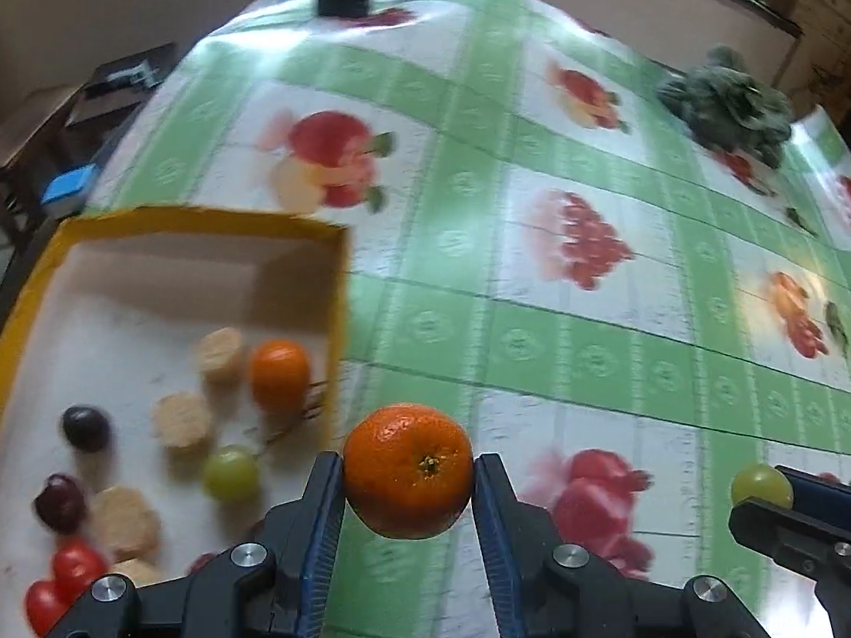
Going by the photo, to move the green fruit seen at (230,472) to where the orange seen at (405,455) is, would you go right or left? right
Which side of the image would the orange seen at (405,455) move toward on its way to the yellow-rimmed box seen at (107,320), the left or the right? left
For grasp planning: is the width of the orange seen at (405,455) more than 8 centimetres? Nope.
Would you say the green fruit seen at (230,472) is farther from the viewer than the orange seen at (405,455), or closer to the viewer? farther
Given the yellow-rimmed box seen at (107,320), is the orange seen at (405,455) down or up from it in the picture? down
